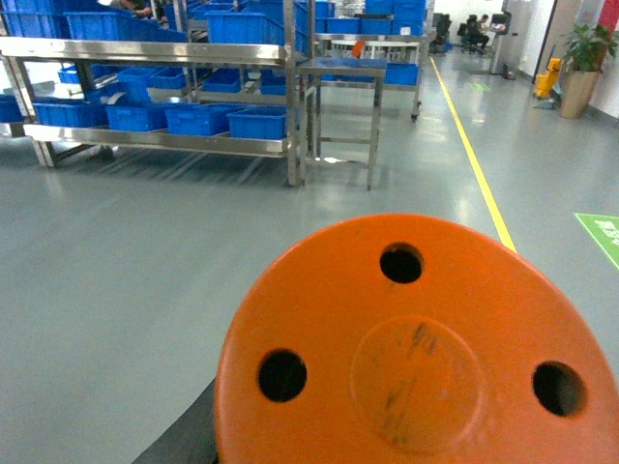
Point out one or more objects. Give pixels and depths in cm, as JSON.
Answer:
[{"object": "orange cap", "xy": [417, 357], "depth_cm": 7.1}]

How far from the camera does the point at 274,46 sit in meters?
2.11

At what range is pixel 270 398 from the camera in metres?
0.07

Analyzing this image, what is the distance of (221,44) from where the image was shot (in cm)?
215.4

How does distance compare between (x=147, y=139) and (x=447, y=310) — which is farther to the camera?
(x=147, y=139)

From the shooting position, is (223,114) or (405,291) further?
(223,114)

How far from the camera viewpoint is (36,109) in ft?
8.61

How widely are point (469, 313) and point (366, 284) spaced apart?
2.1 cm

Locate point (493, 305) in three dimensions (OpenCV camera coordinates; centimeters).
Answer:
(3.4, 1.2, 7.4)

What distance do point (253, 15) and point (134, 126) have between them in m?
1.14

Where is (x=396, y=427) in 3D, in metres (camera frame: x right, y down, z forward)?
(0.013, 0.032, 0.066)

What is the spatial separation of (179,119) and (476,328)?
8.912 ft

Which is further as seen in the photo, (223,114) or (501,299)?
(223,114)

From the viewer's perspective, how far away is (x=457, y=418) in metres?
0.07

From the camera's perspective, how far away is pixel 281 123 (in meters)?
2.42

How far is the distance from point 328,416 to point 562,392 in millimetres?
44

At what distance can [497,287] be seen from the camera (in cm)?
7.6

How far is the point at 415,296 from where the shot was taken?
7.7cm
